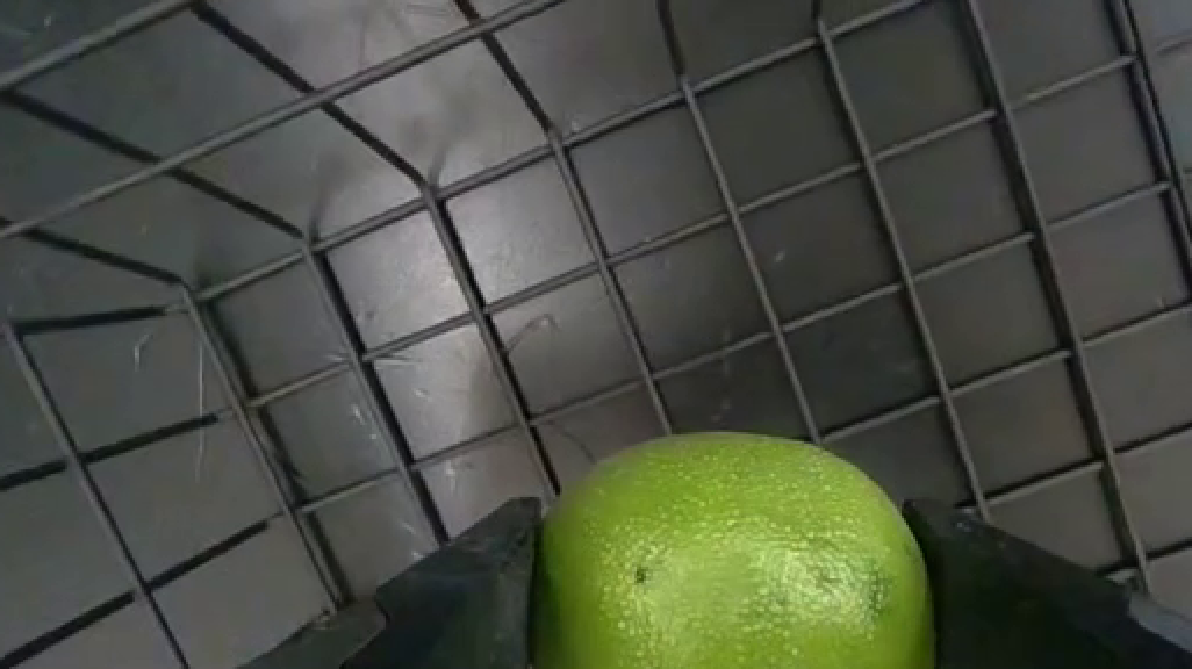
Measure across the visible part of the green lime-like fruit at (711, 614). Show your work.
True size ≈ 4.8 cm
Opposite edges: (535, 614), (930, 614)
Size in pixels = 930 - 535 = 395 px
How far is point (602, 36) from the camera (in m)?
0.153
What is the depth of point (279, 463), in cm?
16.9
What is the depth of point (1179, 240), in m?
0.154
